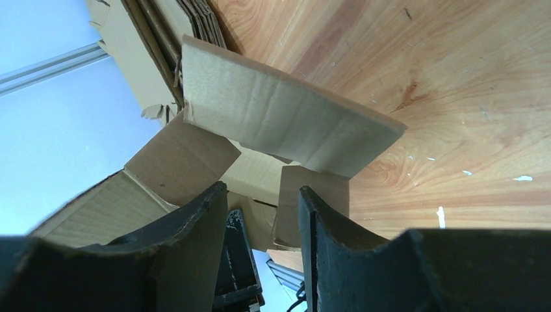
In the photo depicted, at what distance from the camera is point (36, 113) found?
67.2 centimetres

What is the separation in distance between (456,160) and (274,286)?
2.348ft

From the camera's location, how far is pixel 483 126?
0.14m

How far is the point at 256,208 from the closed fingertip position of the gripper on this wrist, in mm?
163

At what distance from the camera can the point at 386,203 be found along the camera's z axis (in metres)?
0.24

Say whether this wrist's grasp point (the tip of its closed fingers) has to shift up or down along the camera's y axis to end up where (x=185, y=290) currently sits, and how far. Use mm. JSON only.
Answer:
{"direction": "down", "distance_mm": 21}

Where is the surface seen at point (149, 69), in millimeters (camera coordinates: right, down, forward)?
(-217, -149, 488)

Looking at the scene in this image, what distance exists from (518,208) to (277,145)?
0.14 m

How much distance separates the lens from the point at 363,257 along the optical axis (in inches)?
1.68

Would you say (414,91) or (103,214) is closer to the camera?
(103,214)

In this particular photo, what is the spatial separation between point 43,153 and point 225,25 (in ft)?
2.09

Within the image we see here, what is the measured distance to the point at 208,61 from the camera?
0.10 meters

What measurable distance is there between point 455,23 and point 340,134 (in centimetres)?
8.0

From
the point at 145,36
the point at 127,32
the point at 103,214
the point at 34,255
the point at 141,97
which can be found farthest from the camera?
the point at 141,97

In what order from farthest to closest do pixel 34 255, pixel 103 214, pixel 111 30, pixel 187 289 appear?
pixel 111 30
pixel 103 214
pixel 187 289
pixel 34 255

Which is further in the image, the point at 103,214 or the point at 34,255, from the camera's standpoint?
the point at 103,214

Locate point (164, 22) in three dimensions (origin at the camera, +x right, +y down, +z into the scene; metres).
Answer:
(-0.141, -0.171, 0.359)

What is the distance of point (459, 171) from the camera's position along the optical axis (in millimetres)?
167

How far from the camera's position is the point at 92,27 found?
0.68 meters

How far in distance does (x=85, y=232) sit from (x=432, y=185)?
0.21 meters

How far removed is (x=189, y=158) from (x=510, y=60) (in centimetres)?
15.1

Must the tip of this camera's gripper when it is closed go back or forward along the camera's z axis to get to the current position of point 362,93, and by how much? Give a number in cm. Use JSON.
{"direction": "forward", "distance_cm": 4.5}

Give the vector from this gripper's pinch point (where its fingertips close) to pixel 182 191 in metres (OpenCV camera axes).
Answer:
(-0.037, -0.001, -0.018)

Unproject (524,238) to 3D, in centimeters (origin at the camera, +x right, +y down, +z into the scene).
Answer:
(3.1, 1.0, 3.4)

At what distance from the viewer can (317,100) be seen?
10.2 cm

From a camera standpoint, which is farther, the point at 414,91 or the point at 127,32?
the point at 127,32

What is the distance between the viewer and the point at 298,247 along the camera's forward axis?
0.14 m
